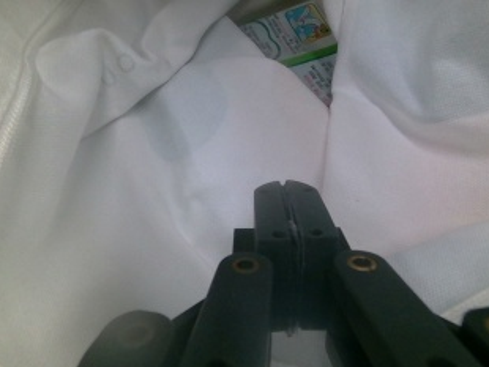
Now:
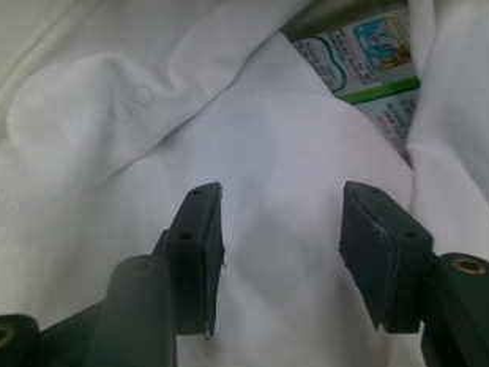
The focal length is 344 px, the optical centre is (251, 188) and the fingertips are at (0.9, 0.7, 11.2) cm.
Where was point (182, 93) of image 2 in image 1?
[154, 63]
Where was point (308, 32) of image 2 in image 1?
[250, 18]
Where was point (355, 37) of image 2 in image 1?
[286, 19]
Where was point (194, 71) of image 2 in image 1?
[162, 50]
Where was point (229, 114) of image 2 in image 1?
[191, 79]
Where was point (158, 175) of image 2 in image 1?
[138, 131]
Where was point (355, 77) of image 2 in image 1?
[287, 49]
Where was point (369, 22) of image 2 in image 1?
[297, 8]
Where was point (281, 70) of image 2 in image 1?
[229, 46]
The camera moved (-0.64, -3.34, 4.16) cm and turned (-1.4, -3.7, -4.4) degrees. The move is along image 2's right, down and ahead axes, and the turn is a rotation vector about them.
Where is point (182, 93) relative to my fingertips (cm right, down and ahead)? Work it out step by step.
Match in image 1: (154, 63)
Lens distortion: small
With the camera's turn undone = (154, 63) rotated by (1.4, 3.7, 4.4) degrees = (187, 49)
Disparity in y = 49 − 93 = -44 px
Pixels from centre = 49 − 188 = -139 px
Depth = (focal length × move down − pixels from centre × move ahead) / disparity = (344 × (-3.34) − (-139) × 4.16) / (-44) = (-1148.96 − (-578.24)) / (-44) = -570.72 / (-44) = 13.0 cm
Right of the camera = (x − centre x) × depth / focal length = (182 − 251) × 13.0 / 344 = -2.6 cm
Down from the camera = (y − centre y) × depth / focal length = (93 − 188) × 13.0 / 344 = -3.6 cm
Offset = (right, down, depth) − fingertips = (-2.6, -3.6, 13.0) − (0.9, 0.7, 11.2) = (-3.5, -4.3, 1.8) cm
Would the fingertips close on that exact spot? no
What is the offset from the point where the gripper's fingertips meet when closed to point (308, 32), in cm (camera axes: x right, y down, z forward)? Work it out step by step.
Match in image 1: (250, 18)
Lens distortion: small
With the camera's turn undone = (250, 18) rotated by (1.4, 3.7, 4.4) degrees = (286, 8)
Disparity in y = 8 − 32 = -24 px
Pixels from centre = 8 − 188 = -180 px
Depth = (focal length × move down − pixels from centre × move ahead) / disparity = (344 × (-3.34) − (-180) × 4.16) / (-24) = (-1148.96 − (-748.8)) / (-24) = -400.16 / (-24) = 16.7 cm
Right of the camera = (x − centre x) × depth / focal length = (308 − 251) × 16.7 / 344 = 2.8 cm
Down from the camera = (y − centre y) × depth / focal length = (32 − 188) × 16.7 / 344 = -7.6 cm
Offset = (right, down, depth) − fingertips = (2.8, -7.6, 16.7) − (0.9, 0.7, 11.2) = (1.9, -8.3, 5.5) cm
Would the fingertips close on that exact spot? no
